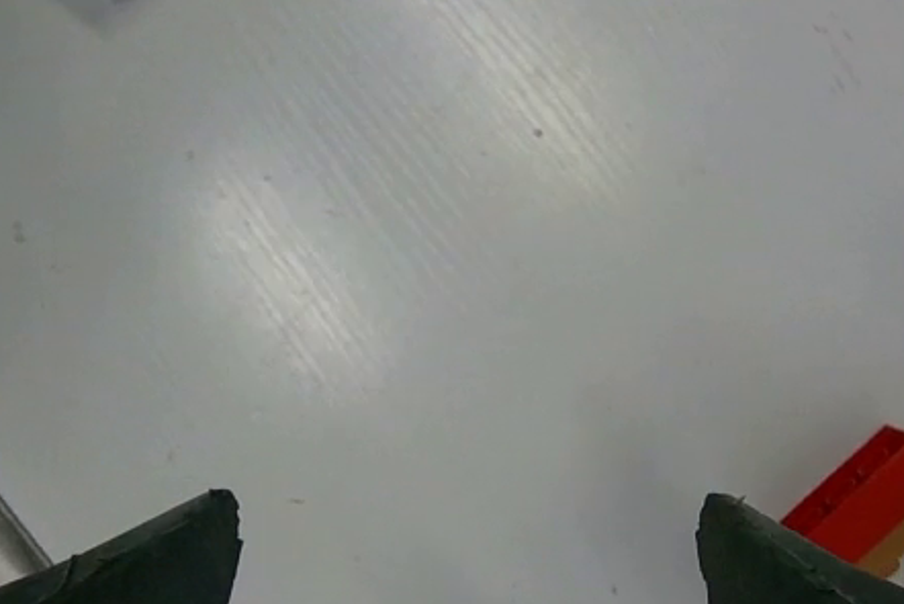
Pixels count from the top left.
**Question:** Swinging the camera left or right: which one points it more away from the red brick at [866, 492]?
A: left
B: right
**Answer:** A: left

**Question:** Panning which way, right or left, would be sensible if you want the red brick at [866, 492] centred in the shot?
A: right
B: left
**Answer:** A: right

